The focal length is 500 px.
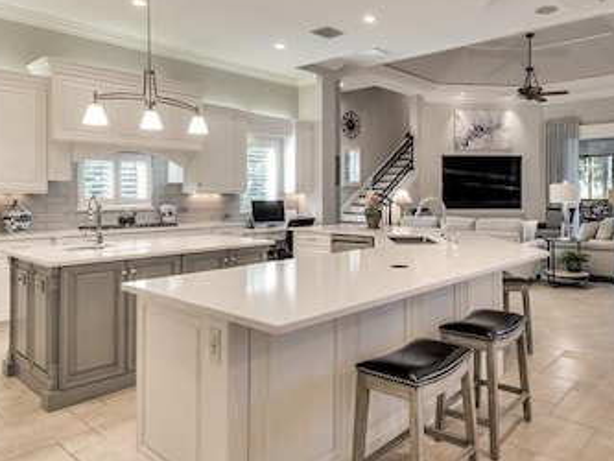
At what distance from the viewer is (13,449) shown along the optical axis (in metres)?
2.94

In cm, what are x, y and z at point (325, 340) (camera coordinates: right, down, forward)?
(10, 47, 222)

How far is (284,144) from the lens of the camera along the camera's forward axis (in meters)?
7.83

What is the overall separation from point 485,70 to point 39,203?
24.4ft

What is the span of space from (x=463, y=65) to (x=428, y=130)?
6.20ft

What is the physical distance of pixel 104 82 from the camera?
5.63 m

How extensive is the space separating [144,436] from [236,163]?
4.92 metres

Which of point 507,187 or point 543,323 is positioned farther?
point 507,187

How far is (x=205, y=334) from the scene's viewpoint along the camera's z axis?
6.57 feet

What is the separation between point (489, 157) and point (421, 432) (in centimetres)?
918

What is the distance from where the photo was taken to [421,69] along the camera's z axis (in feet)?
28.9

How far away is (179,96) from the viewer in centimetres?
620

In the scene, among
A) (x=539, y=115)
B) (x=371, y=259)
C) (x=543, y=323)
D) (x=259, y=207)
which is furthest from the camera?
(x=539, y=115)

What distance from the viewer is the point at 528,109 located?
9.85 meters

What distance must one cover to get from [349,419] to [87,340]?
6.41ft

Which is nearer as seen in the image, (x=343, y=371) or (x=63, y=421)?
(x=343, y=371)

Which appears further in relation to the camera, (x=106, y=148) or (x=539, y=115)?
(x=539, y=115)

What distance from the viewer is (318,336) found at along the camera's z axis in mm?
2185

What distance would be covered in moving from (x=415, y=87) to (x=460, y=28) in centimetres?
422

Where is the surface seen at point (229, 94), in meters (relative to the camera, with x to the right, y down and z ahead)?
(-1.04, -1.96, 7.24)

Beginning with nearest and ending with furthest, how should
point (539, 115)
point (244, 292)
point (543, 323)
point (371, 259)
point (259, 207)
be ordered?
point (244, 292), point (371, 259), point (543, 323), point (259, 207), point (539, 115)

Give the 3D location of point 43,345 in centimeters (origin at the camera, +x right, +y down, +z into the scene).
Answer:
(-161, 70, 352)

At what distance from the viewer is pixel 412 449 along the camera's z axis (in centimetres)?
189
